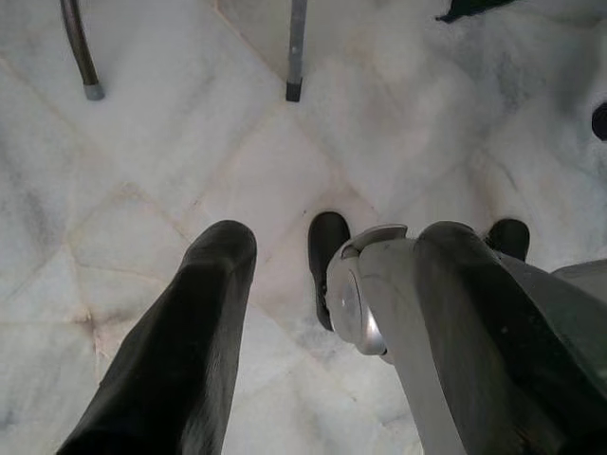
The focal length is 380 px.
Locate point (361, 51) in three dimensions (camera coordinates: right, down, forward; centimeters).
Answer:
(9.4, -28.6, 61.2)

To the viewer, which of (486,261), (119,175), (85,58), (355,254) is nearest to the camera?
(486,261)

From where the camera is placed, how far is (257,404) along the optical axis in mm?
656

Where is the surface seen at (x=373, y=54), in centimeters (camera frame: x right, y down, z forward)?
(11.2, -28.2, 61.3)

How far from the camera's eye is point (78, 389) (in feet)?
2.106

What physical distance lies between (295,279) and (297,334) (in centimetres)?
9.5

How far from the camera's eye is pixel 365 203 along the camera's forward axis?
2.083 ft

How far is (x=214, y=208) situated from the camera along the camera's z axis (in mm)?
623

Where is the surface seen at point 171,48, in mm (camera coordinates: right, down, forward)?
(-209, -284, 595)

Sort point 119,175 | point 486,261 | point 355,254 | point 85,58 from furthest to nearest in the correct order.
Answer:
point 119,175, point 85,58, point 355,254, point 486,261

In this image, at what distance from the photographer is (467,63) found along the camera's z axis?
0.622 m

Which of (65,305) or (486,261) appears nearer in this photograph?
(486,261)

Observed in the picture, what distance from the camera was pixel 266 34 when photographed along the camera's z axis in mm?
600

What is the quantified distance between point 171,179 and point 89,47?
0.239 meters

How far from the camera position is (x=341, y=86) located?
61.5cm

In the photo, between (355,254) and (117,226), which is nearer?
(355,254)

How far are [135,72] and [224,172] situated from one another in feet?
0.687

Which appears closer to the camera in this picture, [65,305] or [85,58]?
[85,58]

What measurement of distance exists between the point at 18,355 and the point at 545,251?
921mm

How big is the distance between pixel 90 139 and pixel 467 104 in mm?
615

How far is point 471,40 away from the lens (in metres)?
0.619

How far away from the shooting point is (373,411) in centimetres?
66.5

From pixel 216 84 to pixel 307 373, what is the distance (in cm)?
50.5
